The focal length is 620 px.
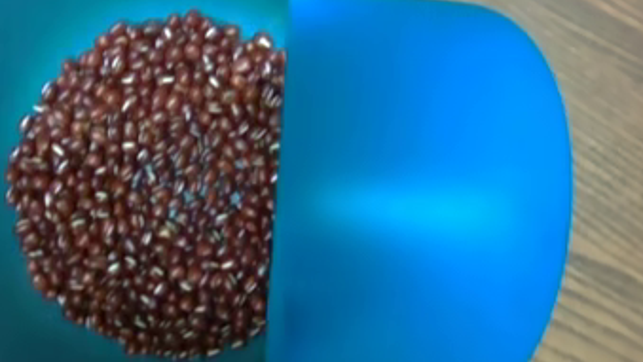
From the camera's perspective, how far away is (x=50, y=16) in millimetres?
212

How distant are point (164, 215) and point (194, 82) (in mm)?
52

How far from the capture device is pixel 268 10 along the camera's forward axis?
0.228m

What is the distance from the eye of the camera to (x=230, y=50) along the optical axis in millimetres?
239

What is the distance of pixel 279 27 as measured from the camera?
23.3 centimetres

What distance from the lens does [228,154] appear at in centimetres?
24.0

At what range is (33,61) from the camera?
0.222m

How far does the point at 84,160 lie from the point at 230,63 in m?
0.067

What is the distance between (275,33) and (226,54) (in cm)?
2.0

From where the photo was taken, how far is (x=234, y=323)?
0.237 m

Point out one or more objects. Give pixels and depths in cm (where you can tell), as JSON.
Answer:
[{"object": "blue scoop", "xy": [425, 207]}, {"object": "beans", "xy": [143, 181], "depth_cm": 23.6}]

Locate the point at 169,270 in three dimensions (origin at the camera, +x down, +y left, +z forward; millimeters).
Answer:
(35, 59, 235)

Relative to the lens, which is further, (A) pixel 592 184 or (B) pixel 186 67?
(A) pixel 592 184

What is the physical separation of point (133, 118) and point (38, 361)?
0.096 m

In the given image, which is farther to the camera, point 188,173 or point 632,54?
point 632,54

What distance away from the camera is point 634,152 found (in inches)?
12.18

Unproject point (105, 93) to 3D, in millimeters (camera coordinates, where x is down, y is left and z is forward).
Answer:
(-33, 83, 233)
